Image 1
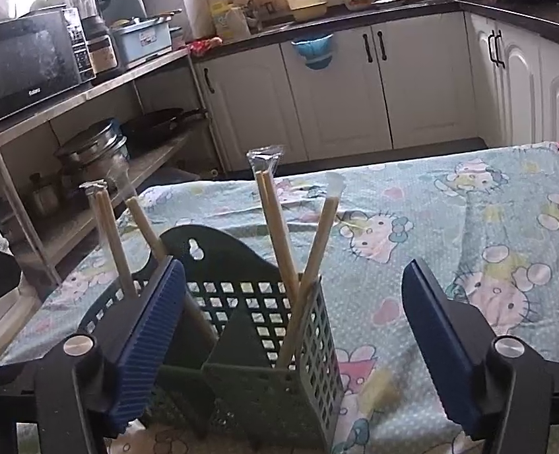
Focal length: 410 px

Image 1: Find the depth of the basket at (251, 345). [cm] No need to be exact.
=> 29
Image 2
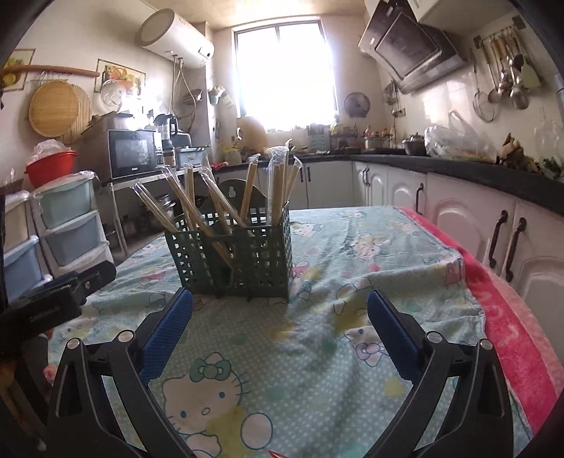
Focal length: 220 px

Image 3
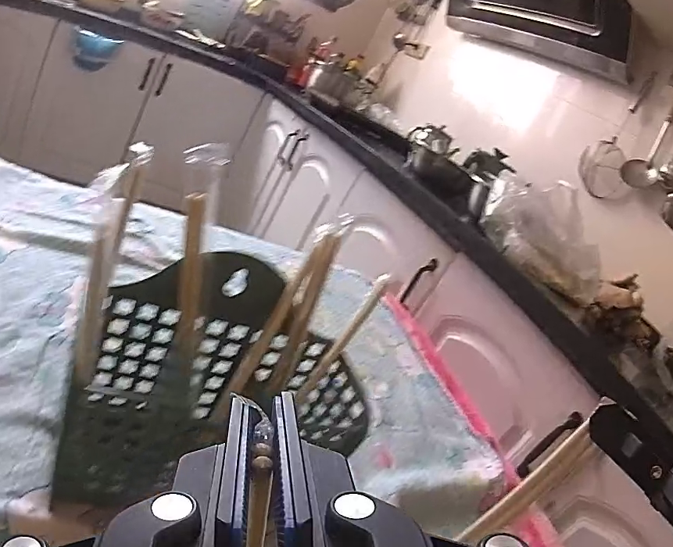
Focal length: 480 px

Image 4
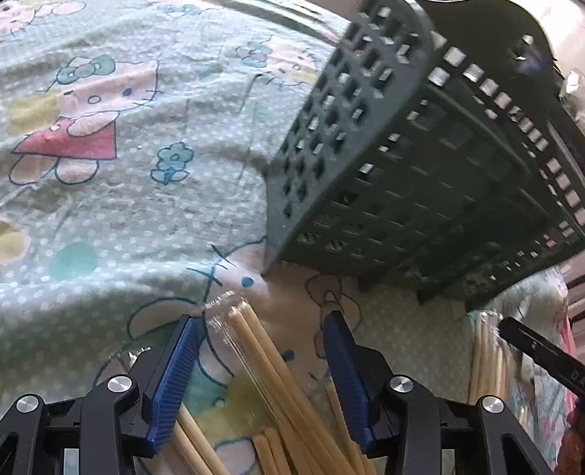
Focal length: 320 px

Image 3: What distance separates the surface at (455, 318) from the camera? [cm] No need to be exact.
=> 80
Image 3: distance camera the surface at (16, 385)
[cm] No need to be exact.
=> 28
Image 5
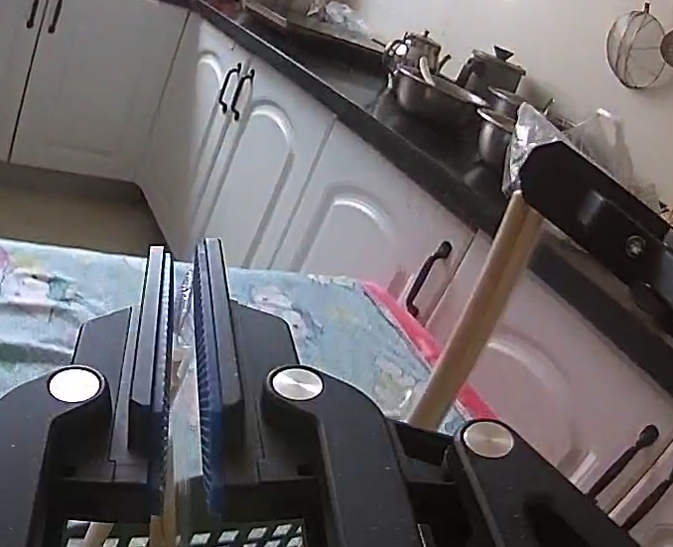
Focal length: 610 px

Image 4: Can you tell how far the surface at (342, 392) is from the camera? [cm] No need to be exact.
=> 9
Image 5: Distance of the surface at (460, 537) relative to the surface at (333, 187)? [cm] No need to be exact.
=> 101
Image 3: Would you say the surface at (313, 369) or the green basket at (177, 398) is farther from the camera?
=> surface at (313, 369)
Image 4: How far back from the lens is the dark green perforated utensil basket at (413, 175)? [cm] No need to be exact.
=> 10
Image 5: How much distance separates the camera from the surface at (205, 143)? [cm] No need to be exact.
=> 149
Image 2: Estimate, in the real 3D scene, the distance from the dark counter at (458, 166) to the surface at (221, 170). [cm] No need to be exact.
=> 182
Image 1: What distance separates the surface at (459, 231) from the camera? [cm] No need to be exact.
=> 44
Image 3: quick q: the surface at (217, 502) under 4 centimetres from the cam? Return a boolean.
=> false
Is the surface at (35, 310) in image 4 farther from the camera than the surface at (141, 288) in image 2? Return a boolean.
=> false
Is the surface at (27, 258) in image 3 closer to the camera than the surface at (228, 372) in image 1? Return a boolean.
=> false
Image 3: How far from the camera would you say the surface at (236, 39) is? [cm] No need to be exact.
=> 199
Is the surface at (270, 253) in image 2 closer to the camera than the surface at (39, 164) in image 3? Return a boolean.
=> true
